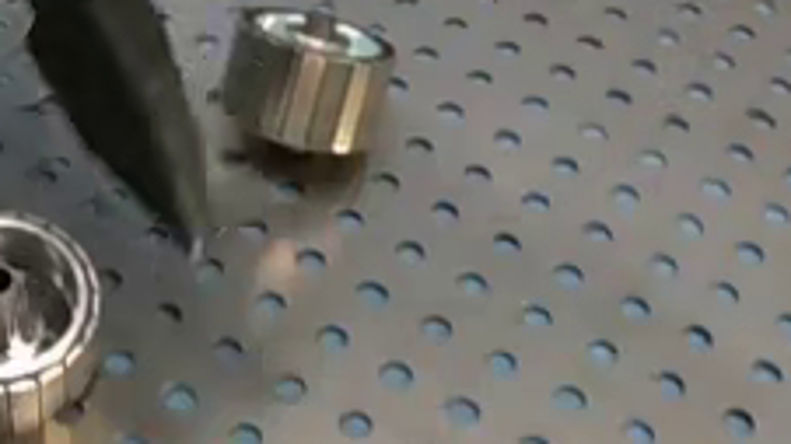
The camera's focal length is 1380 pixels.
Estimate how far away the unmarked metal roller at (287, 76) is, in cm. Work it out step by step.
Actual span ≈ 3.5 cm
Edge pixels: (228, 64), (382, 97)
Span in pixels = sqrt((382 - 228)^2 + (97 - 64)^2) = 157 px
Depth = focal length * actual span / span in pixels = 1380 * 3.5 / 157 = 30.8 cm
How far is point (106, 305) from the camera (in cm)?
27.7
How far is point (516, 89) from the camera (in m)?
0.33
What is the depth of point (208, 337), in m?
0.27
